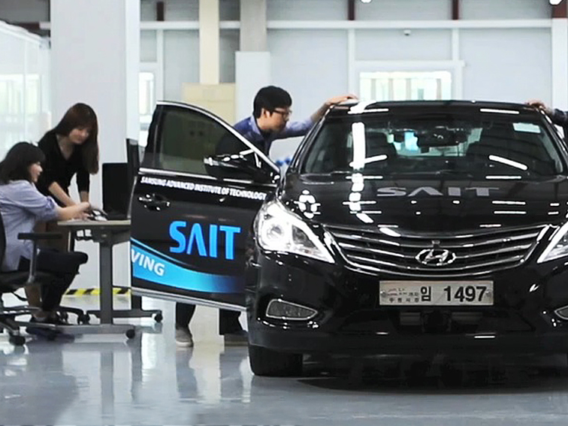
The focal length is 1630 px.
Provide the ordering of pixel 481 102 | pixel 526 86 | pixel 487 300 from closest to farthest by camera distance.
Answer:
pixel 487 300
pixel 481 102
pixel 526 86

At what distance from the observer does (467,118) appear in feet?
23.2

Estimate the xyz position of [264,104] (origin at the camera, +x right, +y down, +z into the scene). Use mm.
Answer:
(-101, -576, 8715)

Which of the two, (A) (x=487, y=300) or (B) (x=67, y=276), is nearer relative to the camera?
(A) (x=487, y=300)

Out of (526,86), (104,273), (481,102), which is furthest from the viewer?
(526,86)

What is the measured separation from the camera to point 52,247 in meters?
9.22

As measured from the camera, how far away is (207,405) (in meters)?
6.10

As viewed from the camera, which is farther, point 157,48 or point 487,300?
point 157,48

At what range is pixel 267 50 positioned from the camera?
78.6 ft

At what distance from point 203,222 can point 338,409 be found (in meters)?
1.94

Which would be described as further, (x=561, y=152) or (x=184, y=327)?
(x=184, y=327)

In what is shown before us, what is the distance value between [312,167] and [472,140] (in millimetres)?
700

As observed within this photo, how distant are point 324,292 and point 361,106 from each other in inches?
57.9

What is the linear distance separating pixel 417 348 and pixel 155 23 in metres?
18.5

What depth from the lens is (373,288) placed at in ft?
19.8

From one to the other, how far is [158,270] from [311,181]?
1.24 meters

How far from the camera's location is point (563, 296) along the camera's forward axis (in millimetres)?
6083

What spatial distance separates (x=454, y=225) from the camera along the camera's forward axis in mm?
6162

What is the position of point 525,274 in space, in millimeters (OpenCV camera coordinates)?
(903, 231, 6053)

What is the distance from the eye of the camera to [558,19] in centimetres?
2347

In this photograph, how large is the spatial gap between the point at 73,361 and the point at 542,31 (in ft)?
56.2

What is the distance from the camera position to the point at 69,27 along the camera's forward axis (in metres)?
11.4

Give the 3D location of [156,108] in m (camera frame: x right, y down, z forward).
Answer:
(-0.61, -0.51, 7.98)
